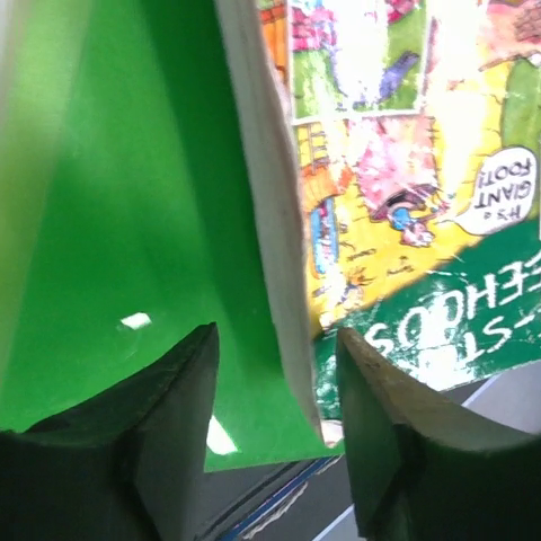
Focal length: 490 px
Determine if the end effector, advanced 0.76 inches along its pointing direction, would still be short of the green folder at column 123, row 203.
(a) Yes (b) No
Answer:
(a) Yes
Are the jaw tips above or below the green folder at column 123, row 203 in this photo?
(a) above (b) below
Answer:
(b) below
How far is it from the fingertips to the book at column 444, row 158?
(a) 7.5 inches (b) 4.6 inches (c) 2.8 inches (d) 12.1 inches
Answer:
(c) 2.8 inches
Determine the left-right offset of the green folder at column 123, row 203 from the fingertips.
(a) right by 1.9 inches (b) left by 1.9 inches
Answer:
(b) left by 1.9 inches
